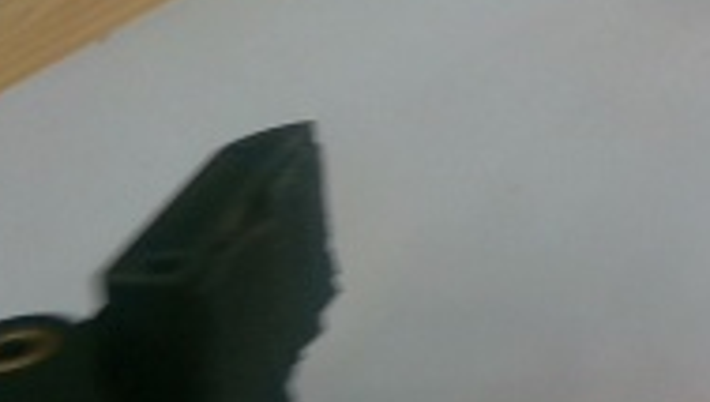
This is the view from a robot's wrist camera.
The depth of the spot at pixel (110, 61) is 12.2 inches.
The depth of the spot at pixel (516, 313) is 8.6 inches.
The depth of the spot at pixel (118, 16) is 13.4 inches.
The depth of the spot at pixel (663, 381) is 7.8 inches.
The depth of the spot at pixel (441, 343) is 8.6 inches.
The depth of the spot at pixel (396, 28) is 11.5 inches.
